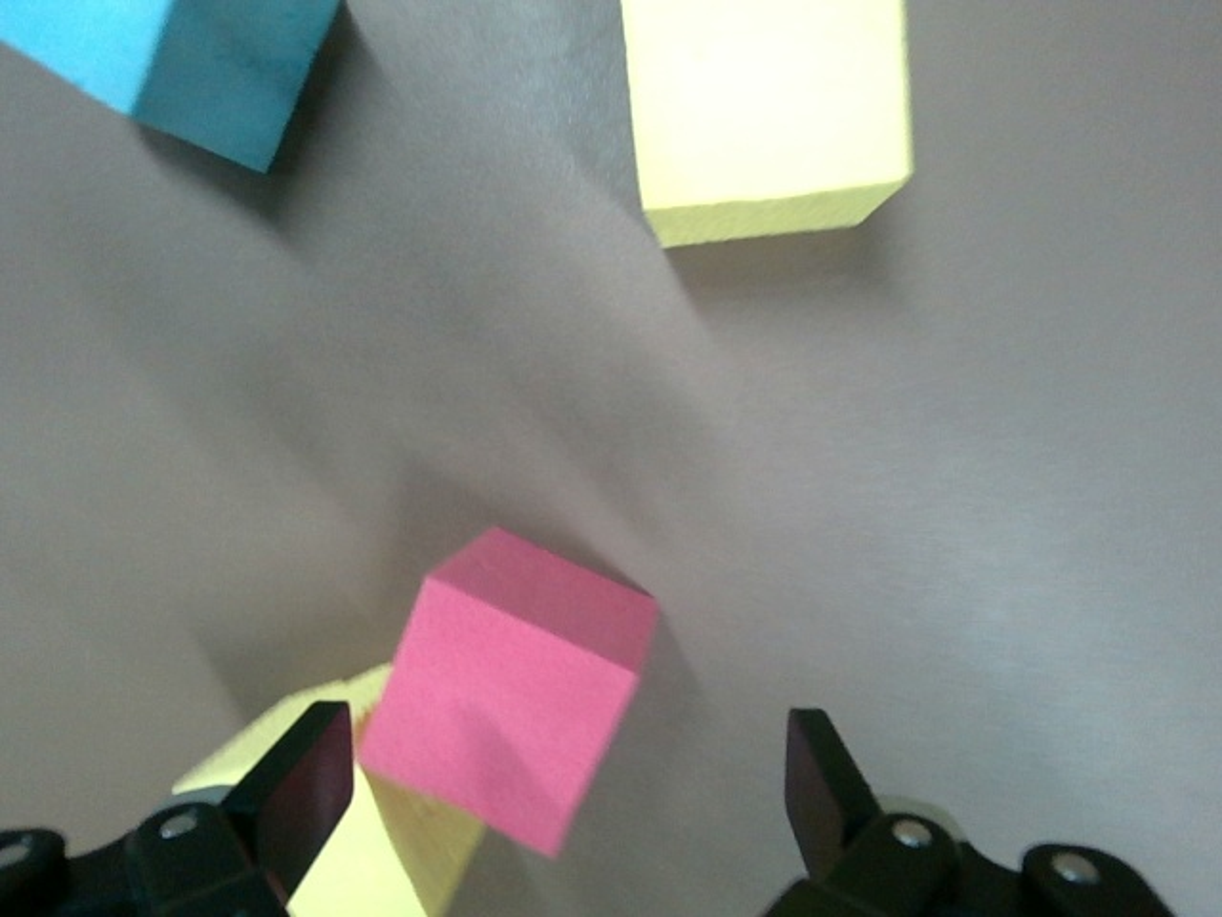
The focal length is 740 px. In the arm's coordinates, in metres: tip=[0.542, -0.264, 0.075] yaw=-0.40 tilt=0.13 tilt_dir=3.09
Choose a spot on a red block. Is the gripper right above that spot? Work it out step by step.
Red block: pixel (508, 679)
Where the gripper would land: (587, 698)
Error right in the picture: about -0.021 m
Error up in the picture: about 0.005 m
Picture right, in the arm's axes = (cos(yaw), sin(yaw)) = (cos(-0.40), sin(-0.40)) = (0.921, -0.389)
Picture up, in the arm's axes = (-sin(yaw), cos(yaw)) = (0.389, 0.921)
Move = error right * picture right + error up * picture up = -0.021 * (0.921, -0.389) + 0.005 * (0.389, 0.921) = (-0.017, 0.013) m
New position = tip + move = (0.542, -0.264) + (-0.017, 0.013) = (0.525, -0.251) m
Length of the move = sqrt((-0.017)^2 + 0.013^2) = 0.021 m
Lined up (within 0.02 m)? 0.021 >= 0.02, so no
